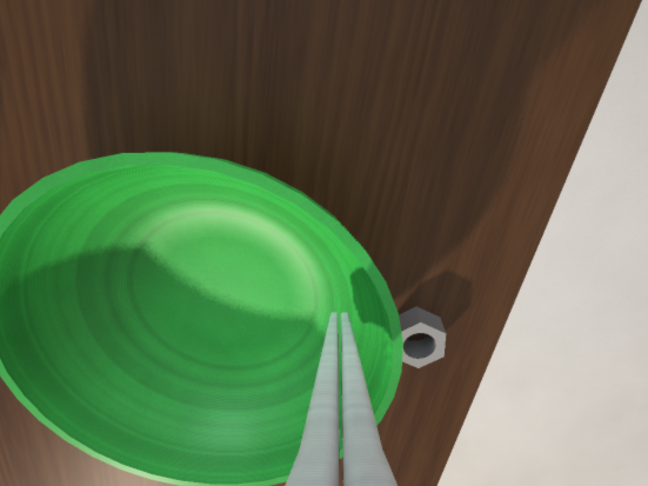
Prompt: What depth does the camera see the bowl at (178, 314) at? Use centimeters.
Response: 15.5 centimeters

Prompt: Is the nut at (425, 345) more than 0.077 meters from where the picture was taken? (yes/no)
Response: yes

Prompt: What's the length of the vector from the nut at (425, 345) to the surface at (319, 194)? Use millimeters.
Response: 74 millimeters

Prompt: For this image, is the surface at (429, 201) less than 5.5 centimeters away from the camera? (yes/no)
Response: no

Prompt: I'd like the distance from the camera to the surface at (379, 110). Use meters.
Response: 0.121 meters

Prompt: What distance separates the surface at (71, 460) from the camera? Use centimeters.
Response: 20.5 centimeters

